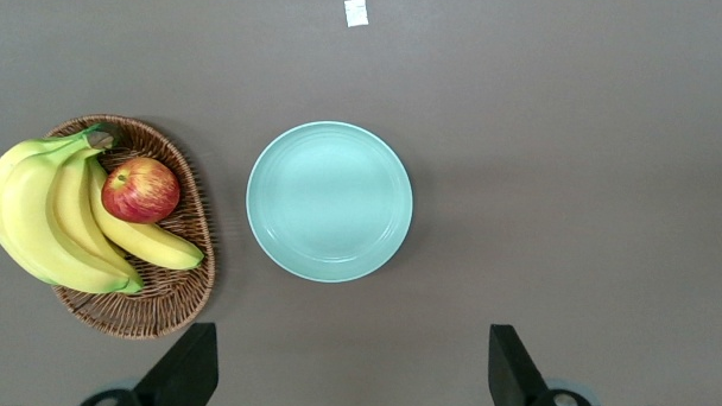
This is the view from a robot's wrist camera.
### gripper cam: up or down to line up with the small white tag?
a) down
b) up
b)

### Is the gripper lined up with the mint-green plate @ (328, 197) to within 5 centimeters?
a) Yes
b) No
b)

### Is the small white tag beyond where the jaws end up after a 60 centimeters advance along their pointing direction?
a) Yes
b) No
b)

### Which way to the small white tag from the tool tip, left or right?
a) left
b) right
a)

### Depth to the mint-green plate, please.
a) 87.5 centimeters
b) 135.0 centimeters
c) 36.8 centimeters
d) 56.8 centimeters
d)

